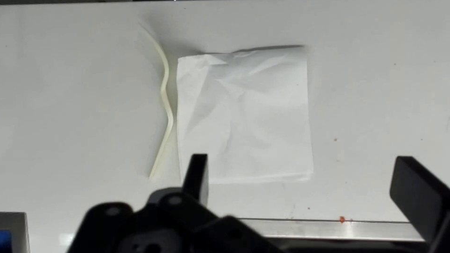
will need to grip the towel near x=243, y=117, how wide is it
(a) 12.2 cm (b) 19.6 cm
a
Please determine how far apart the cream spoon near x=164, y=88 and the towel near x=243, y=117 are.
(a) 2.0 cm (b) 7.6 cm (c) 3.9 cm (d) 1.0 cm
b
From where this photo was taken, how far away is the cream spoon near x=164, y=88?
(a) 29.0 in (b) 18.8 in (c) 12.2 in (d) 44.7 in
c
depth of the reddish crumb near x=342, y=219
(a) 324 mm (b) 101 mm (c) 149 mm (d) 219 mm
a
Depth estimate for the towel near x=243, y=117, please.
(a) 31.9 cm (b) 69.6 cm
a
